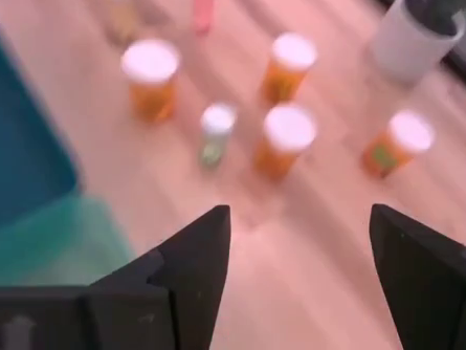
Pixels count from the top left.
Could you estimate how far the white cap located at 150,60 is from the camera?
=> 28.4 centimetres or so.
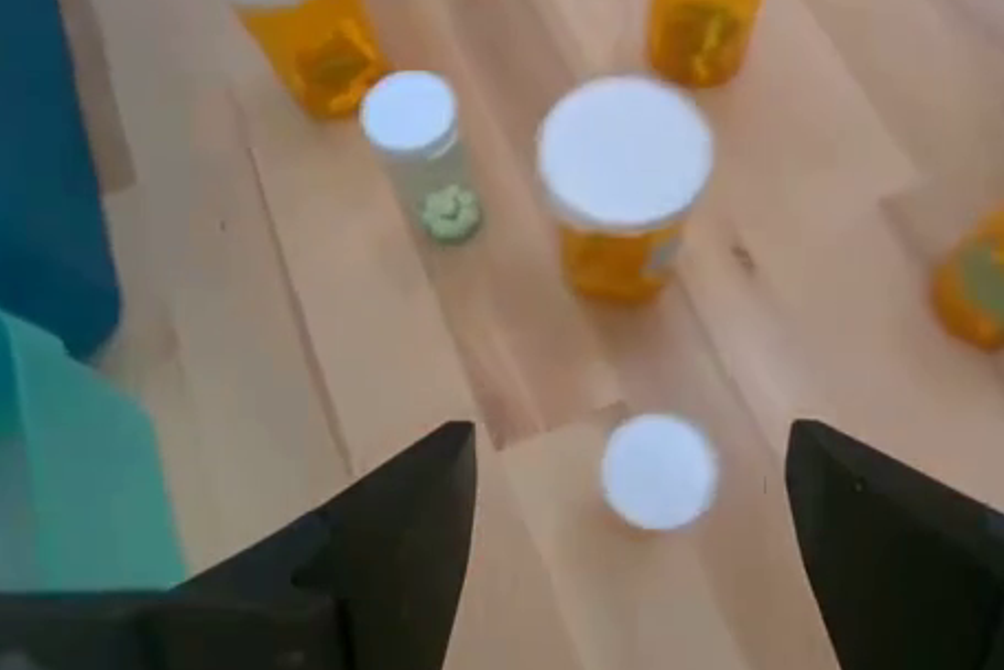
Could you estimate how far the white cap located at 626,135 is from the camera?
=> 18.2 centimetres or so.
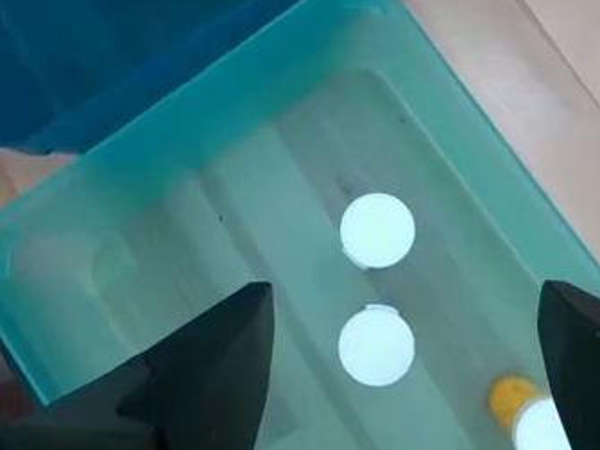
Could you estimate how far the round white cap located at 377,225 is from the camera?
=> 20.1 centimetres or so.
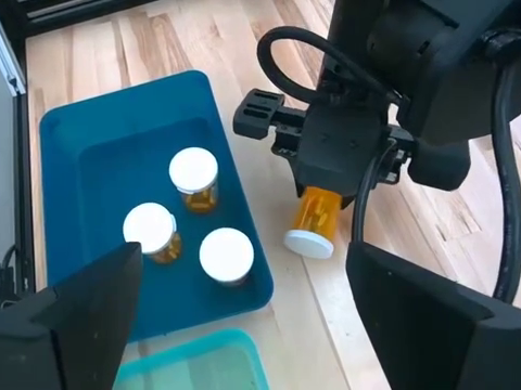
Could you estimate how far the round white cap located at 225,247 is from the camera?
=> 29.1 centimetres or so.
